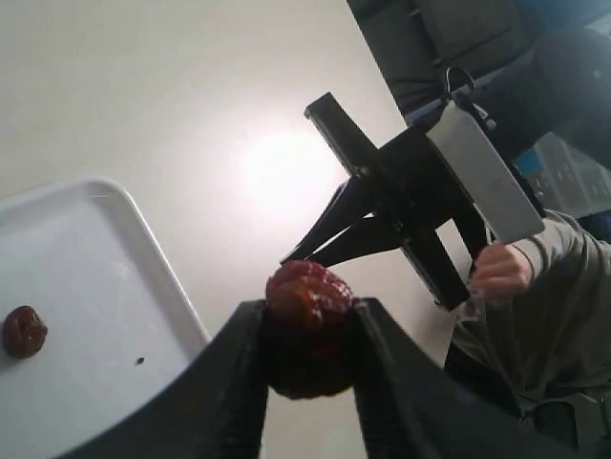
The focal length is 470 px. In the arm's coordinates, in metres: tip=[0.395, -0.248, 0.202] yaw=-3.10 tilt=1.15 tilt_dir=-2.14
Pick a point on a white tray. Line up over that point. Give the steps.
White tray: pixel (81, 257)
Where the gripper would land: (310, 333)
Error right in the image ≈ 0.046 m, ignoring height (the point only appears left of the landing spot because of the viewpoint)
Error up in the image ≈ 0.088 m
Image right, in the arm's axes = (cos(yaw), sin(yaw)) = (cos(-3.10), sin(-3.10)) = (-0.999, -0.042)
Image up, in the arm's axes = (-sin(yaw), cos(yaw)) = (0.042, -0.999)
Move = error right · image right + error up · image up = 0.046 · (-0.999, -0.042) + 0.088 · (0.042, -0.999) = (-0.042, -0.090) m
Target = tip + move = (0.395, -0.248) + (-0.042, -0.090) = (0.353, -0.338) m
Length of the move = √((-0.042)² + (-0.090)²) = 0.099 m
Lined up before the move (within 0.02 m)? 0.099 ≥ 0.02, so no
